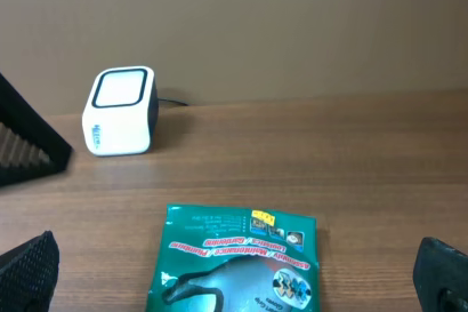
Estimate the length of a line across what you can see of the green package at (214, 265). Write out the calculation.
Physical span ≈ 13.0 cm
Edges: (156, 265), (317, 265)
Apparent span = 317 - 156 = 161 px
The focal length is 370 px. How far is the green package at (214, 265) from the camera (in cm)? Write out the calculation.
Distance = focal length · physical span / apparent span = 370 · 13.0 / 161 = 29.9 cm
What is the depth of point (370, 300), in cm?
28.5
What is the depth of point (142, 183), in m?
0.453
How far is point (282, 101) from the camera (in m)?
0.634
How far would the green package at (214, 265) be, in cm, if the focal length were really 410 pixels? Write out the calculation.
Distance = focal length · physical span / apparent span = 410 · 13.0 / 161 = 33.1 cm
